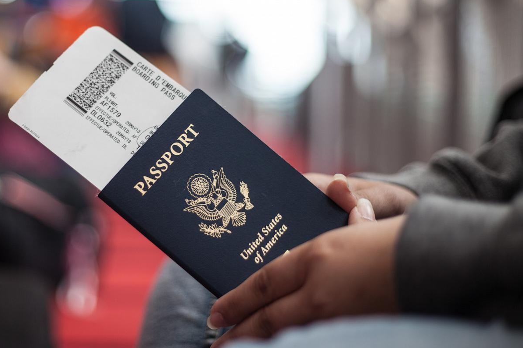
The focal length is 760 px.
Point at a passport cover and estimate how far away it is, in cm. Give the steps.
Location: (216, 197)
Edges: (128, 161), (345, 224)
Span in the image = sqrt((345 - 128)**2 + (224 - 161)**2) = 226 px
Actual span ~ 14.0 cm
Depth = focal length * actual span / span in the image = 760 * 14.0 / 226 = 47.1 cm
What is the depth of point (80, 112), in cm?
49.8
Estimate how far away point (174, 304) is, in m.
0.545
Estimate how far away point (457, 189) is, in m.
0.621
